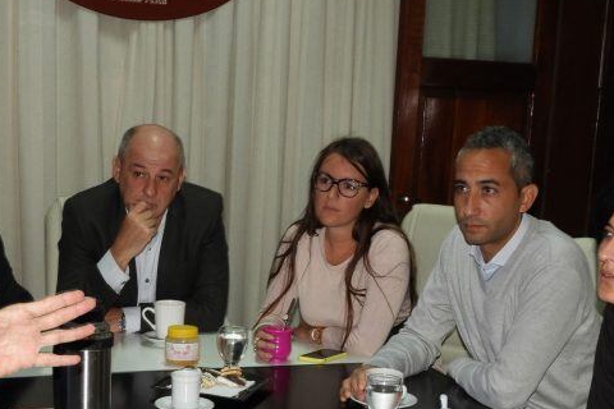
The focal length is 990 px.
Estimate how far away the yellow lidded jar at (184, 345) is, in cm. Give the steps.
Edges: (182, 324), (182, 367)
Real size ~ 10.1 cm
Size in pixels = 367 - 324 = 43 px
Depth = focal length * real size / size in pixels = 990 * 10.1 / 43 = 232.5 cm
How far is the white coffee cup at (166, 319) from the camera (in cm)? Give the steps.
Edges: (141, 315), (185, 315)
Real size ~ 11.4 cm
Size in pixels = 185 - 141 = 44 px
Depth = focal length * real size / size in pixels = 990 * 11.4 / 44 = 256.5 cm
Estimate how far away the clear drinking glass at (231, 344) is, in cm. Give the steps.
Edges: (231, 325), (231, 368)
Real size ~ 10.4 cm
Size in pixels = 368 - 325 = 43 px
Depth = focal length * real size / size in pixels = 990 * 10.4 / 43 = 239.4 cm
